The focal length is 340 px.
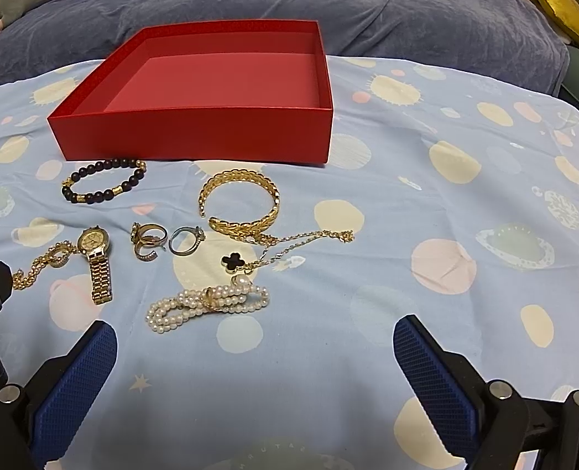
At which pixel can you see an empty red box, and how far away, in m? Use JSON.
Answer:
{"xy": [196, 132], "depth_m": 0.239}

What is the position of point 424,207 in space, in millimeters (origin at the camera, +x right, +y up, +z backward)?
(103, 20, -243)

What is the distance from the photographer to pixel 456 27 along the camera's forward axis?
0.724m

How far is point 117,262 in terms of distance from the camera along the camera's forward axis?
198mm

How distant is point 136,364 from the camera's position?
15.8 centimetres

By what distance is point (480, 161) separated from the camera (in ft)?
0.934

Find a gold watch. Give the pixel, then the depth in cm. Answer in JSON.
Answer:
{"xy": [97, 259], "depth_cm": 19.0}

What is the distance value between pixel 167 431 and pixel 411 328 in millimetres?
122

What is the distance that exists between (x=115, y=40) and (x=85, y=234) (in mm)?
808

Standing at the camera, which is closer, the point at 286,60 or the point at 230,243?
the point at 230,243

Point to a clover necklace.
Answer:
(233, 261)

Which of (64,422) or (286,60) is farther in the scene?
(286,60)

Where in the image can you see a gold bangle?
(243, 204)

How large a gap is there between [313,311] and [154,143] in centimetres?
17.6

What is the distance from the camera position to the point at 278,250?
213 mm

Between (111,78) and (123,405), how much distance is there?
0.339 m

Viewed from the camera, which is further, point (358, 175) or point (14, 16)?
point (14, 16)

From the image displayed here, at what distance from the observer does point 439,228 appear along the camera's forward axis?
23.1 centimetres

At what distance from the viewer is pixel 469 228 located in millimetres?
232

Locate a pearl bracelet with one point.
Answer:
[207, 304]

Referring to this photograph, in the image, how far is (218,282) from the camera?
19.5 centimetres

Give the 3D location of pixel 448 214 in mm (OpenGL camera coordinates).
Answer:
(121, 14, -240)

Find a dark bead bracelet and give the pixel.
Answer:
(105, 186)
